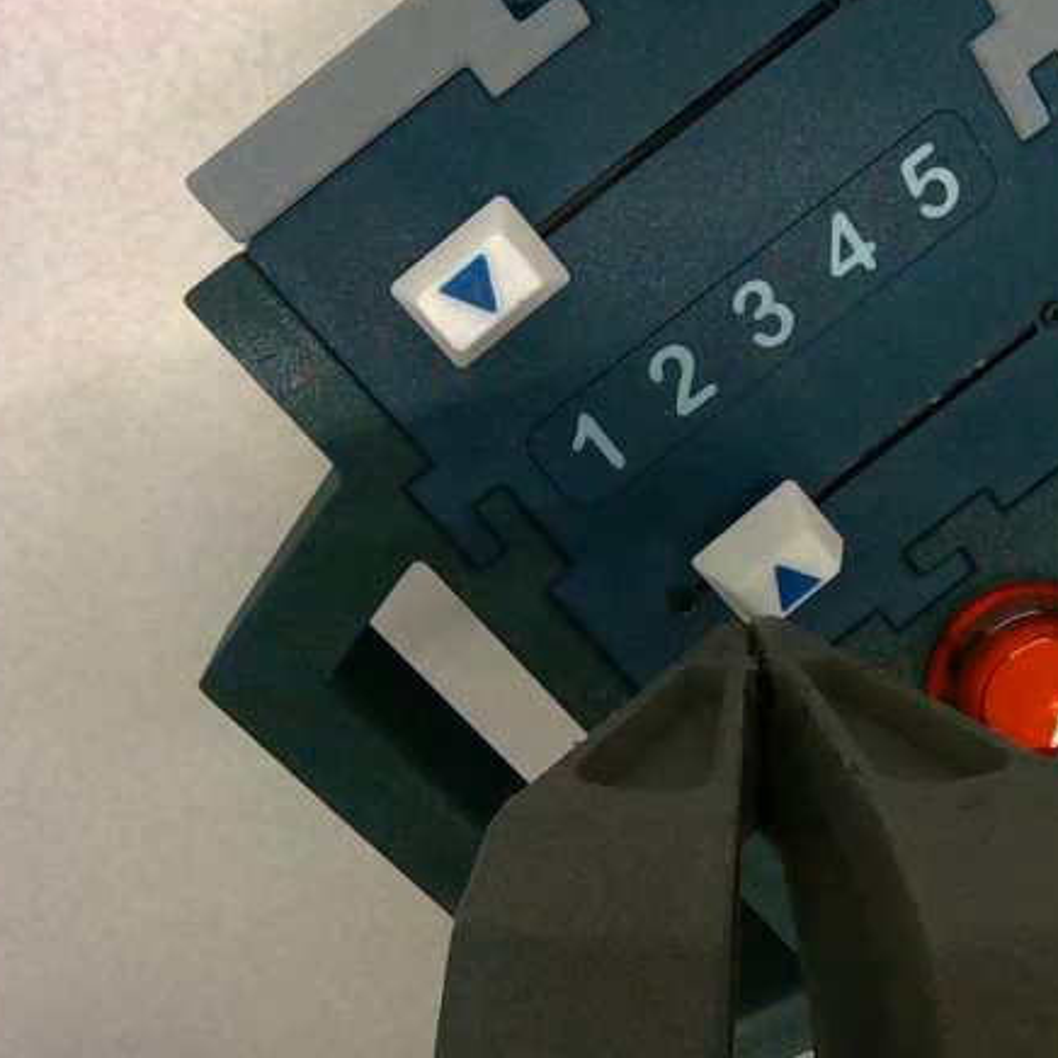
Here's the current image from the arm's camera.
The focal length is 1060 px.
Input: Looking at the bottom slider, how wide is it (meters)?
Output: approx. 0.019 m
